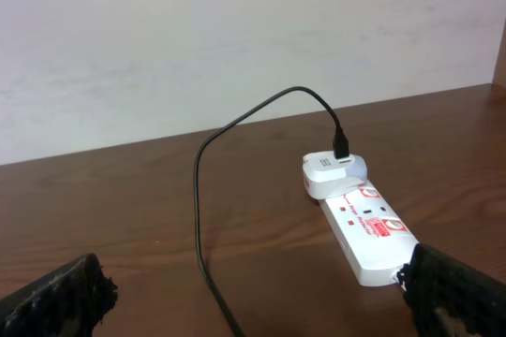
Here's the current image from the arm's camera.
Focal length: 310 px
- Treated as a south-up map, would the white adapter at (332, 173) lie to the north of the socket at (369, 229)?
- No
- From the point of view of a person staring straight into this camera, is the socket at (369, 229) toward their right or left?
- Left
- Which of the socket at (369, 229) or the white adapter at (332, 173) survives longer if the picture is cropped upward from its bottom?
- The white adapter
- Suppose you stand behind the camera facing the same way. Which shoulder, left or right, is the white adapter at (332, 173) closer to?
- Right
- Which side edge of the image, left or right, would the socket at (369, 229) reach first if pushed sideways along the shortest route out?
- Right
